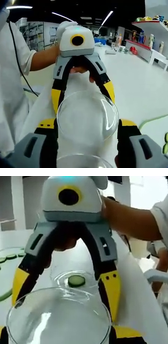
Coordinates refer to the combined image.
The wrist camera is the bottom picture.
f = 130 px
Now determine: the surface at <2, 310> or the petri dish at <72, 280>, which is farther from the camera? The petri dish at <72, 280>.
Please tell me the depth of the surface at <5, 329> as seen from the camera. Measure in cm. ~8.6 centimetres.
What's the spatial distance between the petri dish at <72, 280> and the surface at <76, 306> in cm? ~8.3 centimetres.
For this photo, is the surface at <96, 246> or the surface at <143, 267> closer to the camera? The surface at <96, 246>.
